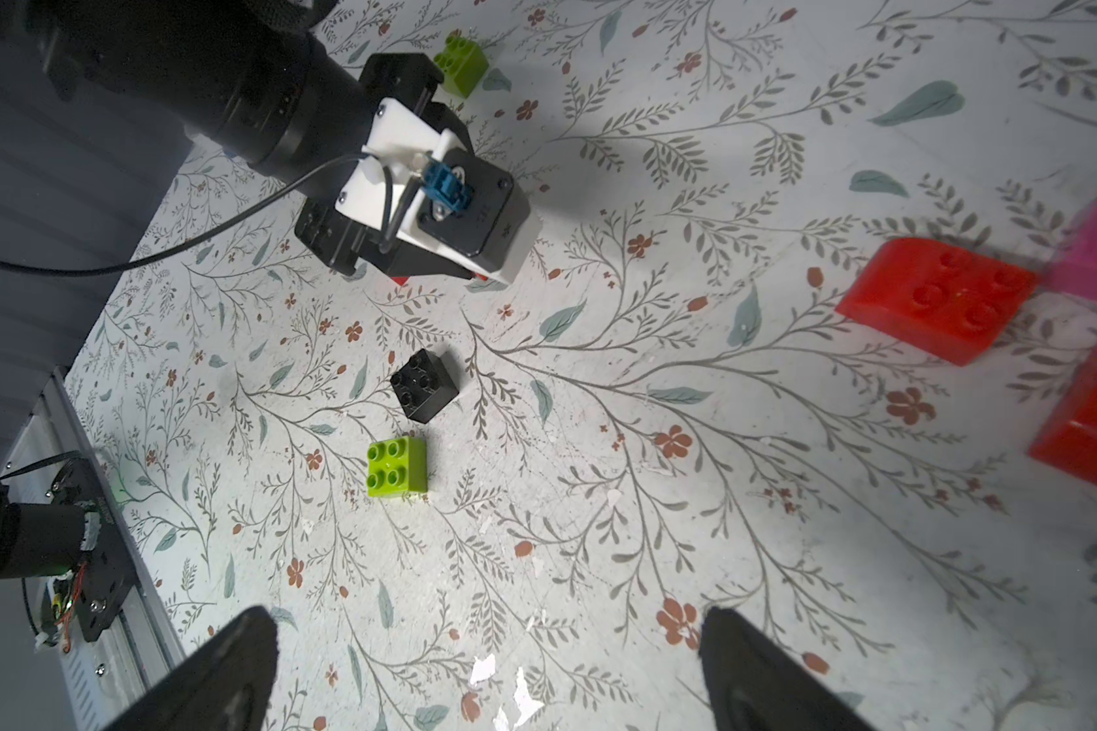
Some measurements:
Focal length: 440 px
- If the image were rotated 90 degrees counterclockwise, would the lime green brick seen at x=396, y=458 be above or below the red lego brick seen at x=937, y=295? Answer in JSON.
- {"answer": "below"}
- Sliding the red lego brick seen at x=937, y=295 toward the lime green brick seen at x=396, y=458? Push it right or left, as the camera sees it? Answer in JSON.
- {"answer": "left"}
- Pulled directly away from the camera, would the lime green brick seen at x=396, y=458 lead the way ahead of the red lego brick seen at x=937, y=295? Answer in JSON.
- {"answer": "yes"}
